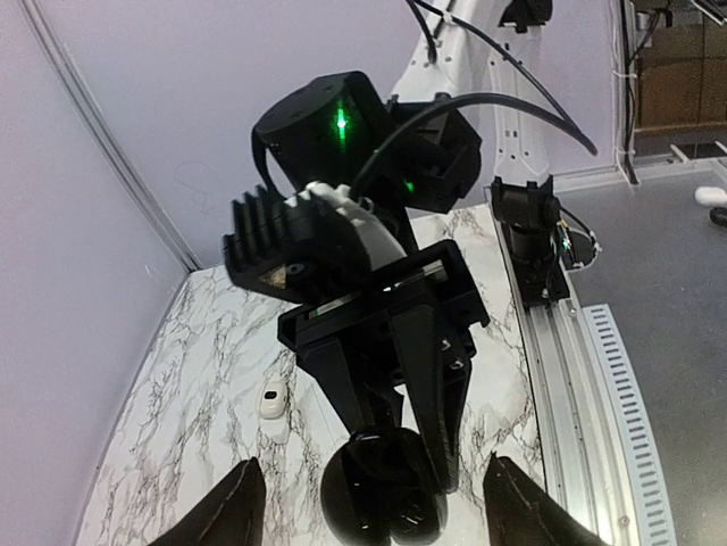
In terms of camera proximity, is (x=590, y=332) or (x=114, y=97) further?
(x=114, y=97)

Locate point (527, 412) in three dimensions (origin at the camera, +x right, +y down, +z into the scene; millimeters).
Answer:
(176, 146, 388)

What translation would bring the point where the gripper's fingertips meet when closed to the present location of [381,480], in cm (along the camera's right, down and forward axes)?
(0.3, 1.7, 3.1)

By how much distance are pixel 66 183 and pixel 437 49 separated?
735 millimetres

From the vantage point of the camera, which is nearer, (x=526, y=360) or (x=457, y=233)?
(x=526, y=360)

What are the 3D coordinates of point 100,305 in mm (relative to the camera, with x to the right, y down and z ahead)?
(-544, 49, 641)

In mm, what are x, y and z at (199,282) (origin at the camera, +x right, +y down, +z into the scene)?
(-393, 4, 823)

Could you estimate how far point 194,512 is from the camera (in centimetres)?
6.4

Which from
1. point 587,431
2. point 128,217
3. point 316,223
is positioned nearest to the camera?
point 316,223

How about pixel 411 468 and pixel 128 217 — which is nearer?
pixel 411 468

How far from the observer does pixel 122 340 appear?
67.7 centimetres

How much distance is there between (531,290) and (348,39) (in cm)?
48.9

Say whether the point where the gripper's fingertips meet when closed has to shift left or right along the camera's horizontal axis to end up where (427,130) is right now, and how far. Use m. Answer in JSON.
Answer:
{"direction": "right", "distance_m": 0.039}

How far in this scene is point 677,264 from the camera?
0.44 m

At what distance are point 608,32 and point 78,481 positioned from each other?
1.21 metres

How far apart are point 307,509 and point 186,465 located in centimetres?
21.8

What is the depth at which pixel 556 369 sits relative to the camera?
416 mm

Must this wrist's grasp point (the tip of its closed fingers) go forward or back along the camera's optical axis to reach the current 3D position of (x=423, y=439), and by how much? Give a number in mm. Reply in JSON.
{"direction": "forward", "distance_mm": 47}

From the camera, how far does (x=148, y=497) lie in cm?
45.2

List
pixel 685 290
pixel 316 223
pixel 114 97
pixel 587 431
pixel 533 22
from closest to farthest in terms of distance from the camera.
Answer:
pixel 316 223, pixel 533 22, pixel 587 431, pixel 685 290, pixel 114 97

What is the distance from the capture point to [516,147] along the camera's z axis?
41.5cm

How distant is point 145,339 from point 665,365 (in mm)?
924

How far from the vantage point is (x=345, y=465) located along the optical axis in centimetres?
12.3

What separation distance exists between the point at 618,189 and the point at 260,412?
0.71 metres

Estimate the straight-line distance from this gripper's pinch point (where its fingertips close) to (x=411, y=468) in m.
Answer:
0.04

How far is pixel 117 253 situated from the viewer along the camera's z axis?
0.70 m

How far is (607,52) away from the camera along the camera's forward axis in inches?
19.47
